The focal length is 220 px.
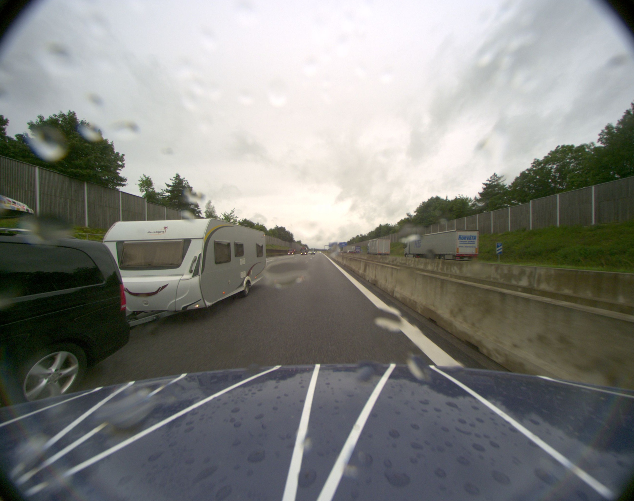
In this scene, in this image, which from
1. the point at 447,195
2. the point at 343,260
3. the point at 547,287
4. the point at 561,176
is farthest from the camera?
the point at 447,195

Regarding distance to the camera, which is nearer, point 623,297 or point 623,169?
point 623,297

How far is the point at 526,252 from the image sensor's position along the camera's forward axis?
29.4 m

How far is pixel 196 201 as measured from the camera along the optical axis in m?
45.3

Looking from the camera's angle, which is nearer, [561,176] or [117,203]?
[117,203]

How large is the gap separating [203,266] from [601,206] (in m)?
42.9

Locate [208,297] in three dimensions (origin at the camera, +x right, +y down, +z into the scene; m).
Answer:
(-2.52, 1.02, 5.12)

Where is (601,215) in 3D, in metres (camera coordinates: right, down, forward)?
(34.05, -4.53, 26.78)

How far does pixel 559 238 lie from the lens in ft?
93.1

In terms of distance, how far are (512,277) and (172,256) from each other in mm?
10103

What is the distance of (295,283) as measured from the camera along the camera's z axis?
11488mm

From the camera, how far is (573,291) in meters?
5.64

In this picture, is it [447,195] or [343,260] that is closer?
[343,260]

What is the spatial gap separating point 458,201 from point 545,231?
99.3 feet

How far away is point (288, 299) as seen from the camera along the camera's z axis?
25.4ft

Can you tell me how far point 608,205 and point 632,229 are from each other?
5.43m

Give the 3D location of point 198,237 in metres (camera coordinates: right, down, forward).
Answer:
(-2.75, -0.36, 5.12)

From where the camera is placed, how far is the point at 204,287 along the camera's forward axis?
4.98 meters

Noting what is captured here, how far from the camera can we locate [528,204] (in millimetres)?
36163

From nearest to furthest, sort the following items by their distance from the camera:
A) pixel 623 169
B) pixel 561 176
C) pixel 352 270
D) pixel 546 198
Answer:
1. pixel 352 270
2. pixel 623 169
3. pixel 546 198
4. pixel 561 176

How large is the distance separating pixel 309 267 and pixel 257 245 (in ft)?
39.4

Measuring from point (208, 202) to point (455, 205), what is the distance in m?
64.8

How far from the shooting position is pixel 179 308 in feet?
15.8
